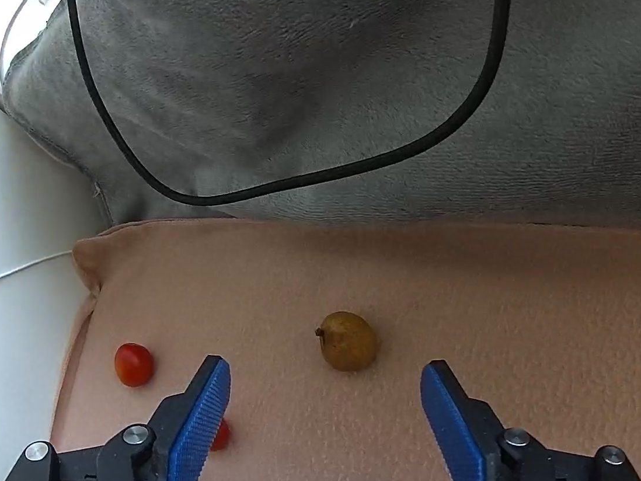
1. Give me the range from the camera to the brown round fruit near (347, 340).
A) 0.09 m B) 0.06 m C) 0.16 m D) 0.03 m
C)
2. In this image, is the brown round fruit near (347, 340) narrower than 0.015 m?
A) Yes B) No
B)
